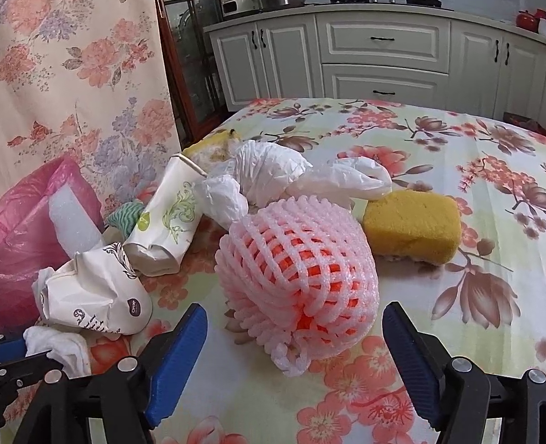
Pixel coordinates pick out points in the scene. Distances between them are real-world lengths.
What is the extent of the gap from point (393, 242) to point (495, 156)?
0.222 m

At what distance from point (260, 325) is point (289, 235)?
52 millimetres

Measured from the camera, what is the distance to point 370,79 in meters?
1.388

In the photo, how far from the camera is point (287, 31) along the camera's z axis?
1.395 m

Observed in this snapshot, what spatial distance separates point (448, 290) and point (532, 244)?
0.335 feet

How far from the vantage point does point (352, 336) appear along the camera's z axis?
11.8 cm

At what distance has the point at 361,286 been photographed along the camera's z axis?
0.113 metres

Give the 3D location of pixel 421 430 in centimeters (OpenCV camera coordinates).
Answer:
(7.4, 10.6, 10.0)

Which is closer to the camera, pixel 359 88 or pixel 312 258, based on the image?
pixel 312 258

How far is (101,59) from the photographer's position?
0.453m

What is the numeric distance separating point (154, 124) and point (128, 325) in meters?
0.597

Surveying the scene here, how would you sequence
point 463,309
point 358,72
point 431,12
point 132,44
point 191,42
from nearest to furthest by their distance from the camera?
1. point 463,309
2. point 132,44
3. point 431,12
4. point 358,72
5. point 191,42

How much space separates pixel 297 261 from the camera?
113mm

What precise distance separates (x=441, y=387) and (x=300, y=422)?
91mm

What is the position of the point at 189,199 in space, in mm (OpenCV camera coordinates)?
(-70, -19, 230)

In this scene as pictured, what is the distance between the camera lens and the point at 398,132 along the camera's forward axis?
0.315 metres

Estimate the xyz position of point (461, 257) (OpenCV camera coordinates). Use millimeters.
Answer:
(135, 24, 170)

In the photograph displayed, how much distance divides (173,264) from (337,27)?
5.194 ft

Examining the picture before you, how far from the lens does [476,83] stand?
3.530 ft

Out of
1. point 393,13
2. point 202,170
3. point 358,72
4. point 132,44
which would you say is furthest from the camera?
point 358,72

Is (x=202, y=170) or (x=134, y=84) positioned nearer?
(x=202, y=170)

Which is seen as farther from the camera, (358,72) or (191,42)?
(191,42)

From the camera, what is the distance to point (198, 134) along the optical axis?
196.5cm
